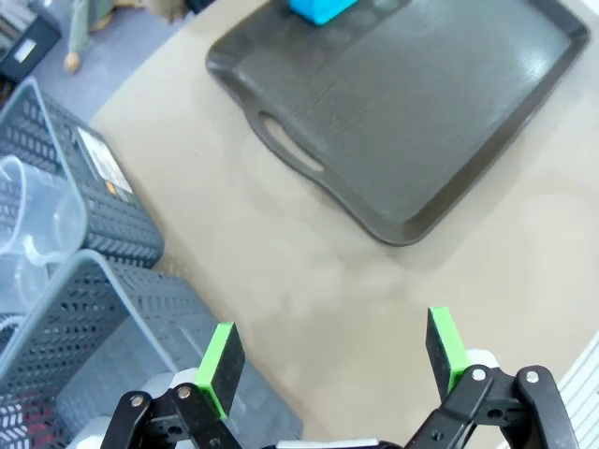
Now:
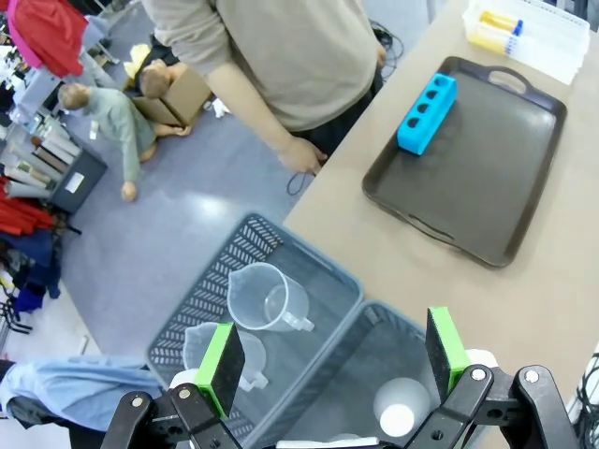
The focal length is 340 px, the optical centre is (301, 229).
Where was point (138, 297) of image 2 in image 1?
hidden
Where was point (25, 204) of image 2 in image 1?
out of view
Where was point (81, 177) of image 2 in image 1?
[31, 47]
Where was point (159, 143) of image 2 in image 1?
[113, 15]
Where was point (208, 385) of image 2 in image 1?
on the gripper
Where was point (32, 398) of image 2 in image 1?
out of view
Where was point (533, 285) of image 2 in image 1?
[451, 294]
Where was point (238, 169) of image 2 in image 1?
hidden
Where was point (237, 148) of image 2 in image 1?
hidden
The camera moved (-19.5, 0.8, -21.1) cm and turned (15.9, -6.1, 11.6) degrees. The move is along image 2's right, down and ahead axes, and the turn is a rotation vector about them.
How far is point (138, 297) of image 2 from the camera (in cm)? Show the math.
In image 1: hidden, so can't triangulate
Depth by eye ≈ 182.5 cm
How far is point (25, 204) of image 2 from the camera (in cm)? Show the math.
In image 1: out of view, so can't triangulate
Depth by eye ≈ 184.1 cm
